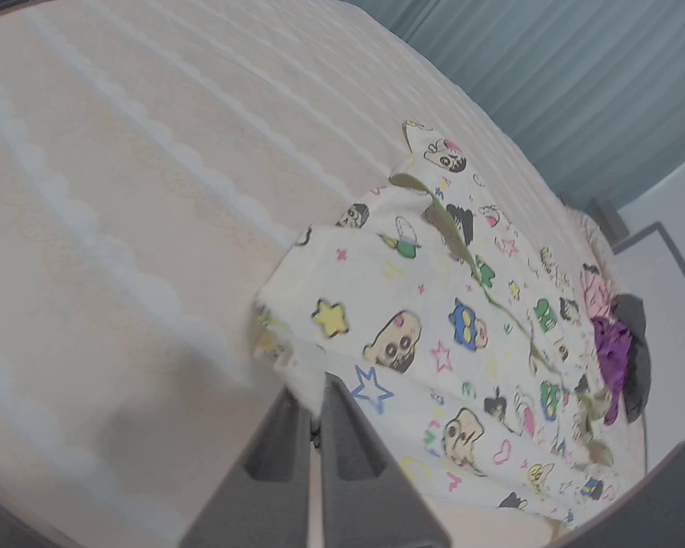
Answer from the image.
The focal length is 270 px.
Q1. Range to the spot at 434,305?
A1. 20.3 cm.

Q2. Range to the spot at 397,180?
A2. 25.6 cm.

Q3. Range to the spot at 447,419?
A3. 15.2 cm.

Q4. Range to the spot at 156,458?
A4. 8.3 cm.

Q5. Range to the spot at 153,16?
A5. 17.8 cm.

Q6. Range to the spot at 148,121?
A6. 13.7 cm.

